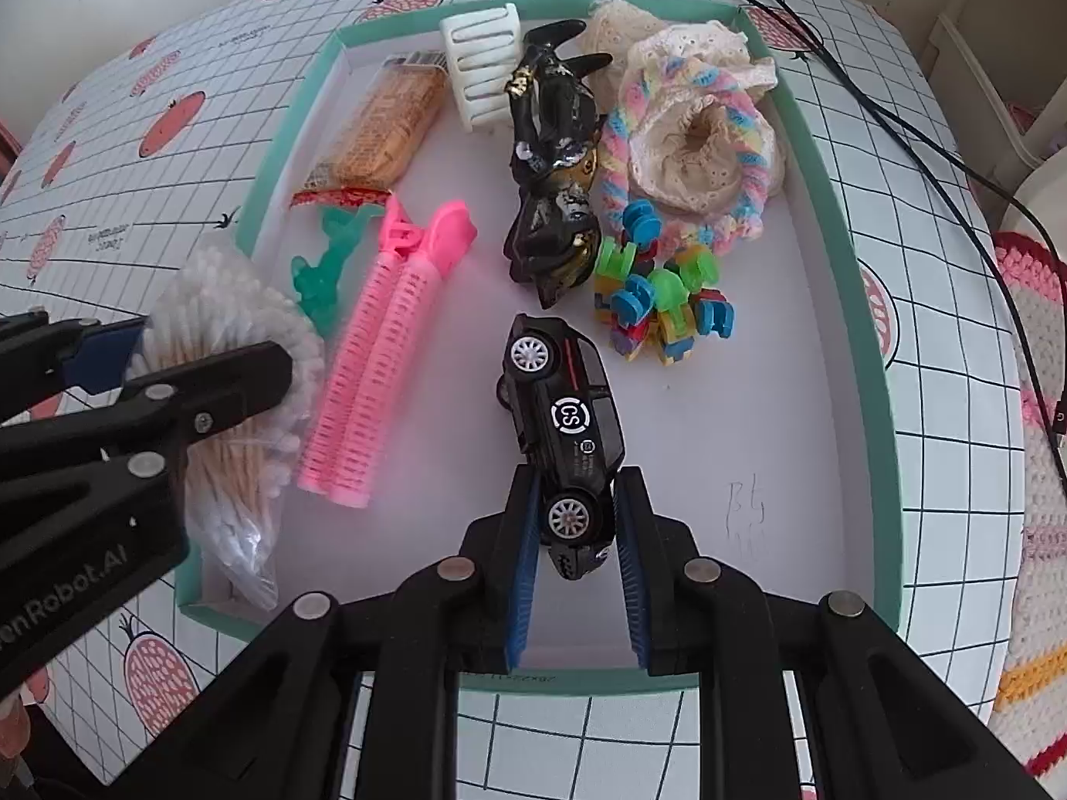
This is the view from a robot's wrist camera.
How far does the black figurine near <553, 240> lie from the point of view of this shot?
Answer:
Approximately 144mm.
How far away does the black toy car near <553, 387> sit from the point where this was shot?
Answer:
Approximately 124mm.
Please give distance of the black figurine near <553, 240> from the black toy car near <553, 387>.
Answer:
Approximately 48mm.
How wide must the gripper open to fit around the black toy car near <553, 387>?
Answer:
Approximately 26mm.
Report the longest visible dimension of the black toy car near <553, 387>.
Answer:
Approximately 67mm.
